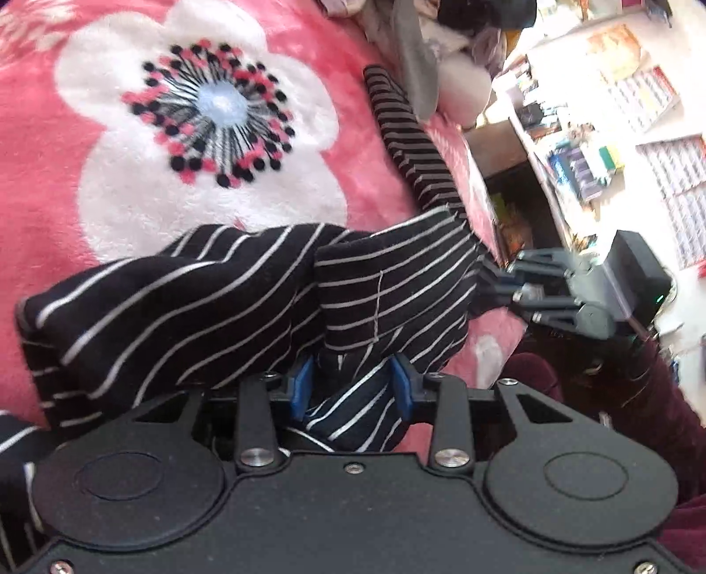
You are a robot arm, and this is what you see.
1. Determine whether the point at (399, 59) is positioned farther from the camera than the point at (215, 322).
yes
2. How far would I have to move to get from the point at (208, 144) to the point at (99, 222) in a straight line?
The distance of the point at (208, 144) from the point at (99, 222) is about 8.0 centimeters.
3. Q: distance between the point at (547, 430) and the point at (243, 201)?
Measured in 3D, the distance from the point at (547, 430) to the point at (243, 201) is 17.4 centimeters.
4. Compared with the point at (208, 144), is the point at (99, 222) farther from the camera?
no
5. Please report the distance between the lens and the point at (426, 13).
From the lens, the point at (426, 13) is about 39.6 centimeters away.
